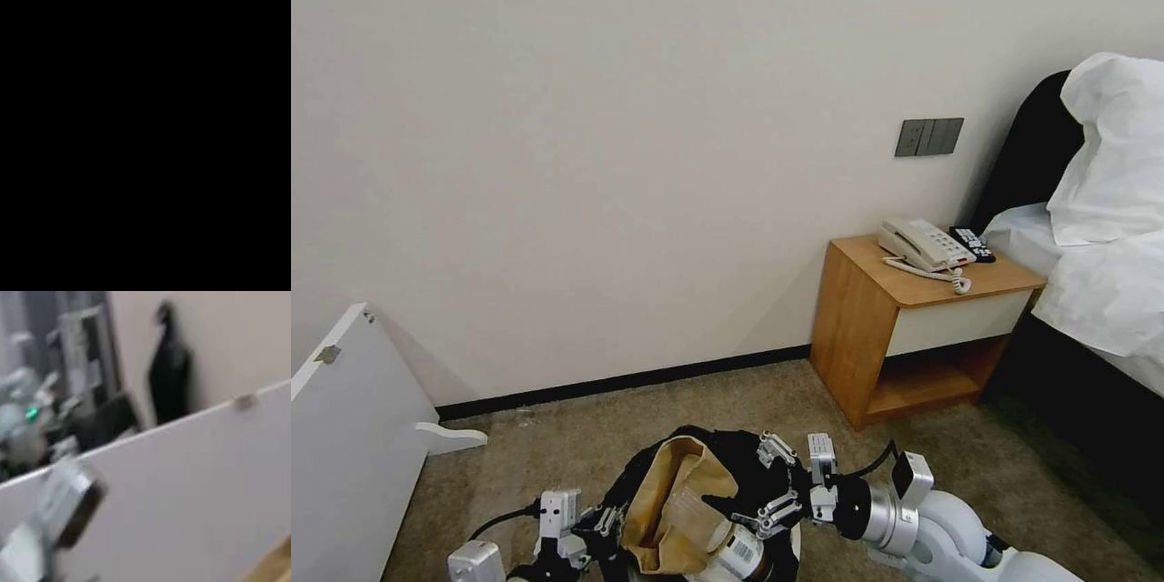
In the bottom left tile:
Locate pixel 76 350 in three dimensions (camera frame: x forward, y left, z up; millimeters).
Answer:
(2414, 373, 351)

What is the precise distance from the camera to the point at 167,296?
1.469 metres

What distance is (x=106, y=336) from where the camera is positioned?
2.438m

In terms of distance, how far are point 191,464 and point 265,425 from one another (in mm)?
171

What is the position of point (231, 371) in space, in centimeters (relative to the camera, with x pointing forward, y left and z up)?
(121.2, -23.1, 13.3)

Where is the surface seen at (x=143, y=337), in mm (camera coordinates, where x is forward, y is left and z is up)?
(1749, 9, 294)

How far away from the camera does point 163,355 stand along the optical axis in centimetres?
149.4

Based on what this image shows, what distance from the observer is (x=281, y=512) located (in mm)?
903

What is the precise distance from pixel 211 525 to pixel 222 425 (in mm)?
143

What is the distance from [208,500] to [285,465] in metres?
0.185

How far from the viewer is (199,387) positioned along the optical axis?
1.396m

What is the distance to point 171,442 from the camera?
80.0 cm

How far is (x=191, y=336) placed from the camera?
1.375m

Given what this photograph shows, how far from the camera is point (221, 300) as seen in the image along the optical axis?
3.880 ft

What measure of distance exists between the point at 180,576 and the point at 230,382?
538 mm

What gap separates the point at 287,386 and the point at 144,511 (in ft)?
1.153

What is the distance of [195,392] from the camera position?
143.0 cm

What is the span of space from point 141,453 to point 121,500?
0.070 metres
